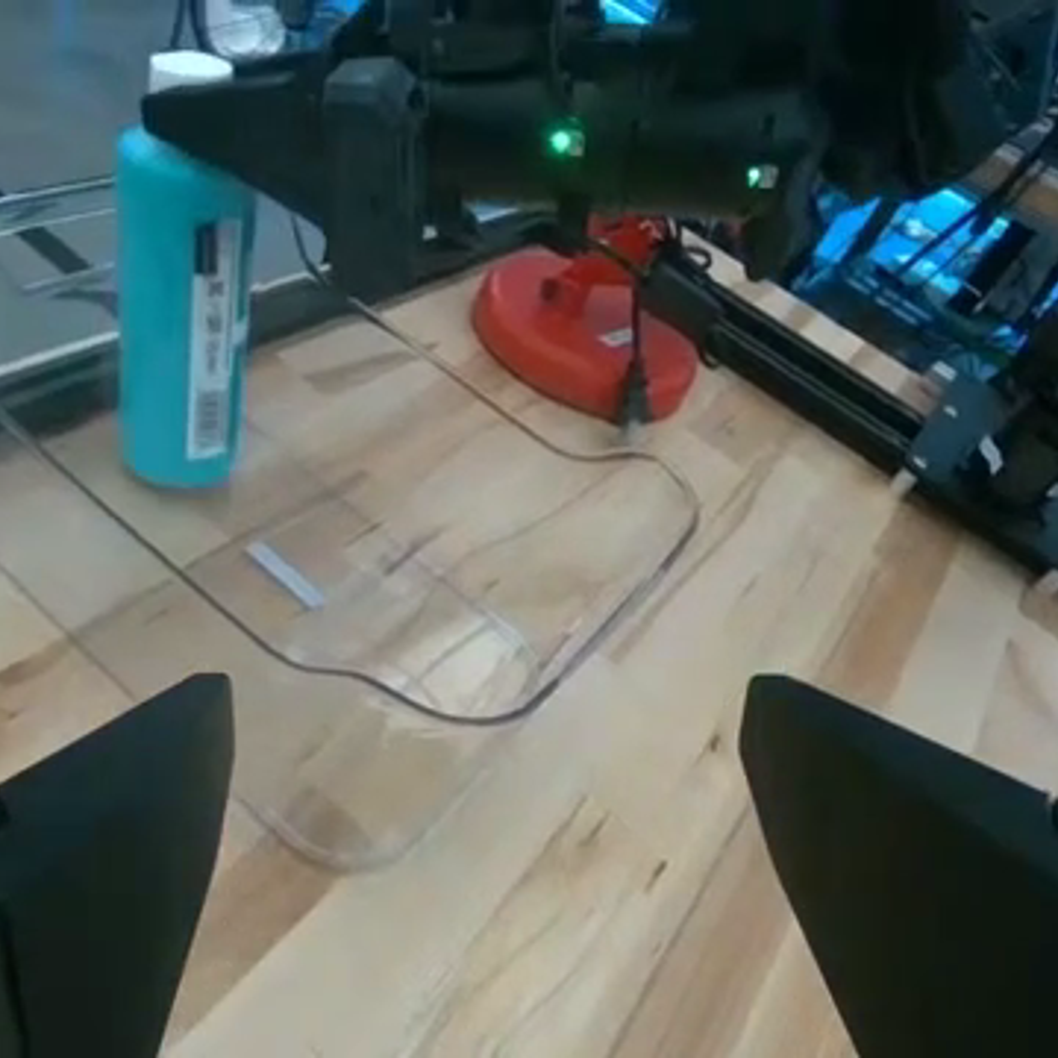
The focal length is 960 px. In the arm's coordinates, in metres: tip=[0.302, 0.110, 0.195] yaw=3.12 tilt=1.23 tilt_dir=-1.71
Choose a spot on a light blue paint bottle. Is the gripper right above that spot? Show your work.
Light blue paint bottle: at (183, 280)
Spot straight below the gripper: below the picture
Gap right in the picture ≈ -0.071 m
Gap up in the picture ≈ 0.248 m
Picture right, in the arm's axes = (cos(yaw), sin(yaw)) = (cos(3.12), sin(3.12)) = (-1.000, 0.022)
Picture up, in the arm's axes = (-sin(yaw), cos(yaw)) = (-0.022, -1.000)
Move = gap right × picture right + gap up × picture up = -0.071 × (-1.000, 0.022) + 0.248 × (-0.022, -1.000) = (0.066, -0.250) m
Target = tip + move = (0.302, 0.110) + (0.066, -0.250) = (0.368, -0.140) m
Distance to move = √(0.066² + (-0.250)²) = 0.259 m
Lined up (within 0.02 m)? 0.259 ≥ 0.02, so no
